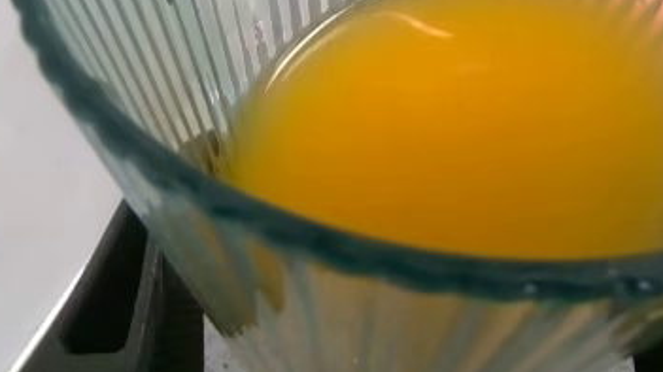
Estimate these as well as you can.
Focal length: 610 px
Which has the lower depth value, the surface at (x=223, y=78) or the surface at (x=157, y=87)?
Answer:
the surface at (x=157, y=87)
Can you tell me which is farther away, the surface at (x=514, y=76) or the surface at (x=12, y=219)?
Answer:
the surface at (x=12, y=219)
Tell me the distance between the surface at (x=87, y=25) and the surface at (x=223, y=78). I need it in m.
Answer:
about 0.043 m
